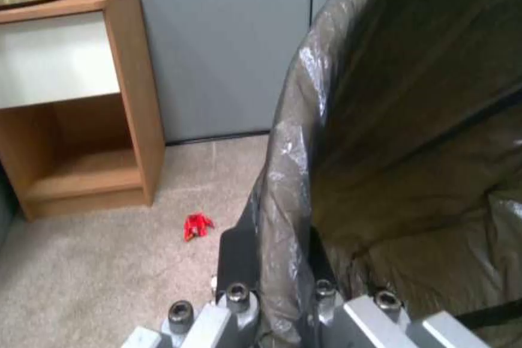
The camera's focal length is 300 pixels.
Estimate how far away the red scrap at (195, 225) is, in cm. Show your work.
True size ≈ 7.9 cm
Endpoints: (184, 229), (211, 220)
Size in pixels = √((211 - 184)² + (229 - 220)²) = 28 px
Depth = focal length · true size / size in pixels = 300 · 7.9 / 28 = 84.6 cm
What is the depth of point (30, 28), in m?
0.705
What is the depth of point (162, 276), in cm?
74.9
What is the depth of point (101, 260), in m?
0.808
